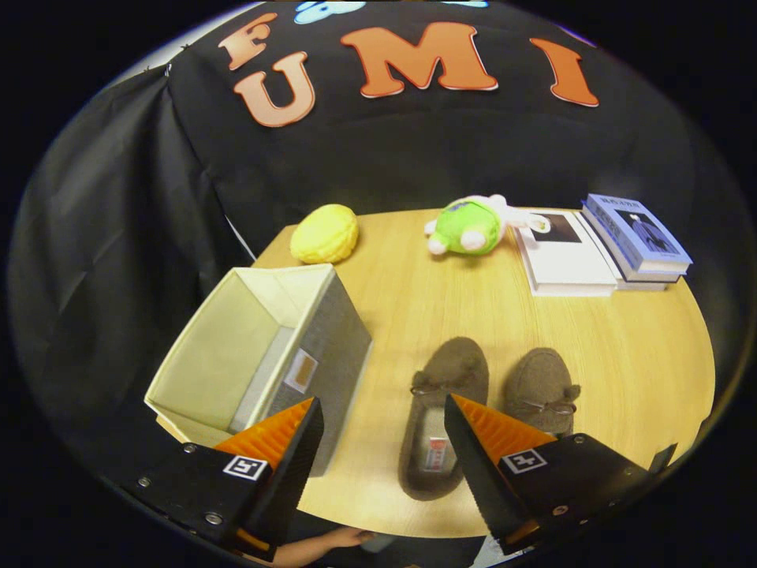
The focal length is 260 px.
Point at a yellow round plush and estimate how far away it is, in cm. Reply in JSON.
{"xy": [324, 233], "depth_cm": 52.5}
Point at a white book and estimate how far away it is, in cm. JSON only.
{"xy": [567, 252], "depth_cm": 38.8}
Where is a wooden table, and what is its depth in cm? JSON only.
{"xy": [405, 316], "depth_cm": 43.4}
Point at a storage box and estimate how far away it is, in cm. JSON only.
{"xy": [263, 355], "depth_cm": 40.8}
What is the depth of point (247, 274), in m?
0.342
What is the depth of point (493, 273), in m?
0.446
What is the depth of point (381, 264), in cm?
55.2
